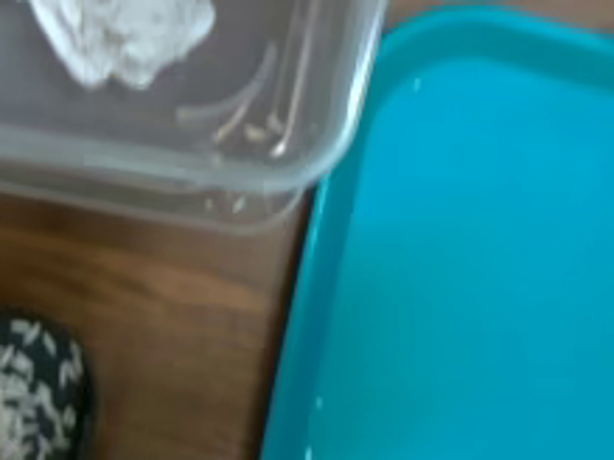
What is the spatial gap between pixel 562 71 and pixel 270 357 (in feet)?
0.455

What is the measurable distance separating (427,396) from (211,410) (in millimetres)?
73

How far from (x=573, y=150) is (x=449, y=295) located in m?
0.067

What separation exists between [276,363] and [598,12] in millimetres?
164

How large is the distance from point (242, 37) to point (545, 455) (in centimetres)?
17.6

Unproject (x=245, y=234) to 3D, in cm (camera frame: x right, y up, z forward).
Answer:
(-1.9, -0.2, 30.9)

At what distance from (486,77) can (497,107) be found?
0.011 m

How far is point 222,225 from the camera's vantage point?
0.308m

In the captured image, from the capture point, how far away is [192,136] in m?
0.300

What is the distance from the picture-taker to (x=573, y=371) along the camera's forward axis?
12.35 inches

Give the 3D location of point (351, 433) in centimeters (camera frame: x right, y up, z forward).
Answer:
(1.6, -7.0, 31.1)

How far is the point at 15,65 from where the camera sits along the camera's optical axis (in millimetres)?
299

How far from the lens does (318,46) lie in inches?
11.85

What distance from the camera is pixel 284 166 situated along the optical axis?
205mm

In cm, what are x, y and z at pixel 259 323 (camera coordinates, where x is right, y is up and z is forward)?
(-1.5, -3.2, 31.0)

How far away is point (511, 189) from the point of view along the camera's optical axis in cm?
31.1

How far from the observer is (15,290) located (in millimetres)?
307

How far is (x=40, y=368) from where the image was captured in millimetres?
304
